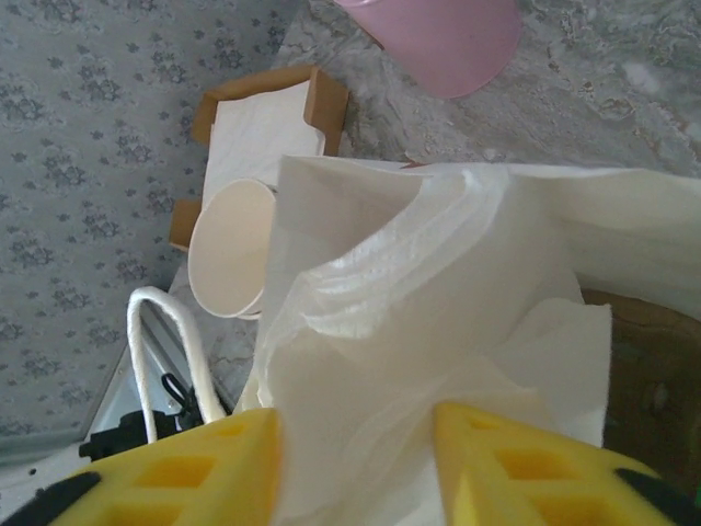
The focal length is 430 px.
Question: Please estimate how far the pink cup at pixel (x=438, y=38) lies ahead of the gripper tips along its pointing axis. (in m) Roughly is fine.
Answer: Approx. 0.29 m

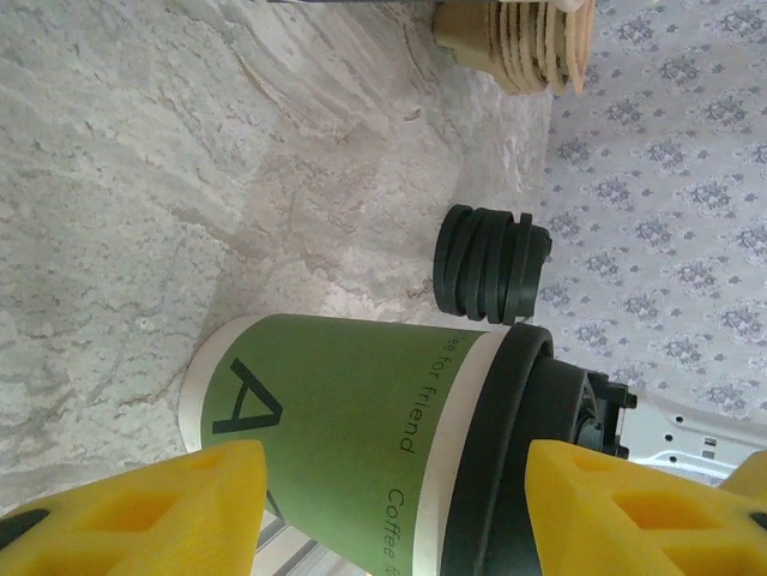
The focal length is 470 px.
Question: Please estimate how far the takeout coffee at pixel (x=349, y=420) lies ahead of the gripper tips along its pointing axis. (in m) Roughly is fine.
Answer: Approx. 0.03 m

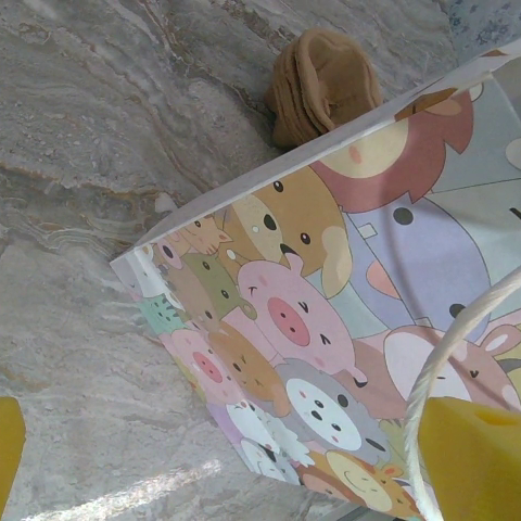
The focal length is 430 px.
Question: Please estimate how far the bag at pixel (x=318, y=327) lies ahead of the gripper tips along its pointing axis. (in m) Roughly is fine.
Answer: Approx. 0.09 m

